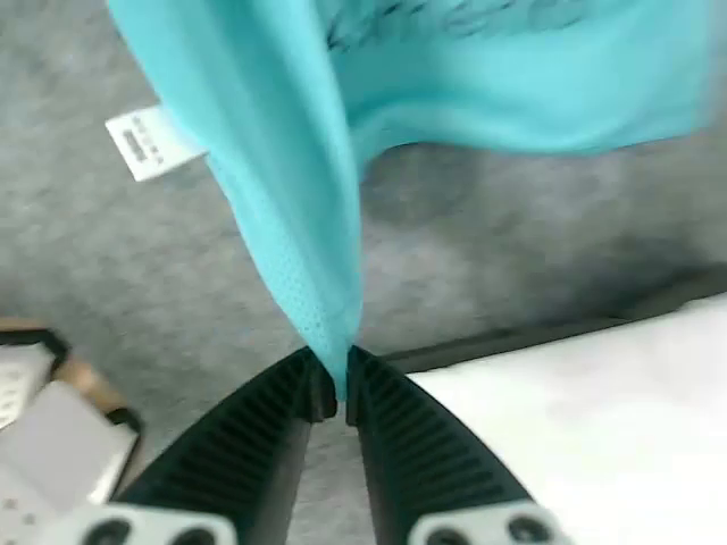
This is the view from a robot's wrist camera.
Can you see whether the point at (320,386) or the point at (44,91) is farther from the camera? The point at (44,91)
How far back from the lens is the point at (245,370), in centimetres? 24.8 cm
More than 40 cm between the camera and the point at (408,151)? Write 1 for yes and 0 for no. 0
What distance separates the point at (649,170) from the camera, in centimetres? 21.3 cm
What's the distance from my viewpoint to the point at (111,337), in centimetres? 23.9 cm
